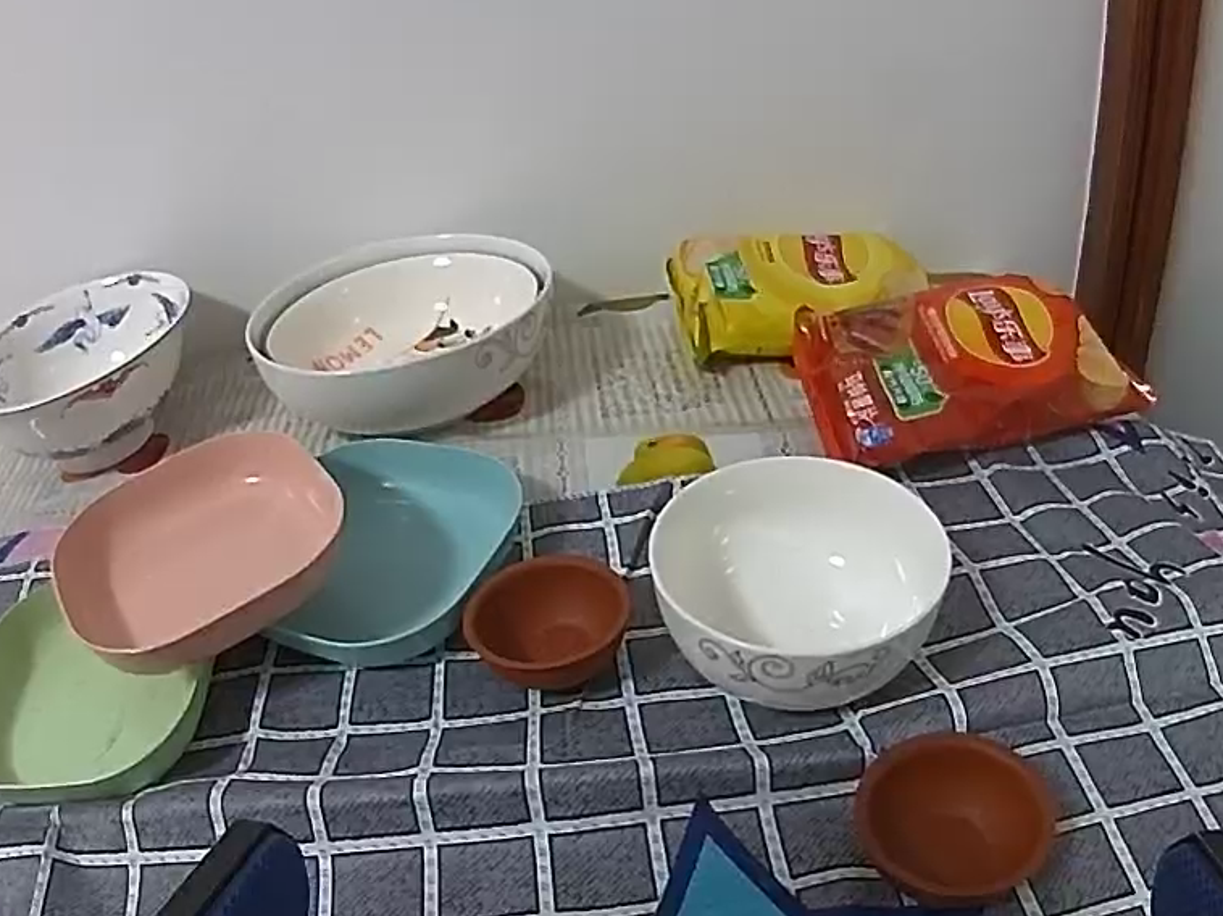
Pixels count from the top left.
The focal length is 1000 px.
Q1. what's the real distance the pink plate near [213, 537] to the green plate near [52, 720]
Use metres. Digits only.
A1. 0.126

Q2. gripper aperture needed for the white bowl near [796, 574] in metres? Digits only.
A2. 0.120

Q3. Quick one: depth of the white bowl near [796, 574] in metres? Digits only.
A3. 0.446

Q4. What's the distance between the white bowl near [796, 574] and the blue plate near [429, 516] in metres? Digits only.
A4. 0.198

